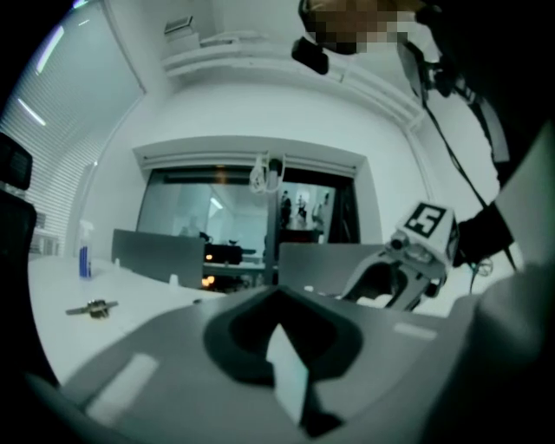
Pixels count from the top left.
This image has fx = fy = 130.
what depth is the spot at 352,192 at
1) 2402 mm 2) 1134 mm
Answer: 2)
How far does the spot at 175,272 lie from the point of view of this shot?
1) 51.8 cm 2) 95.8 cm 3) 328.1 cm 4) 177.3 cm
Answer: 1)
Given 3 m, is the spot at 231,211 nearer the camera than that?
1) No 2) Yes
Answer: 2)
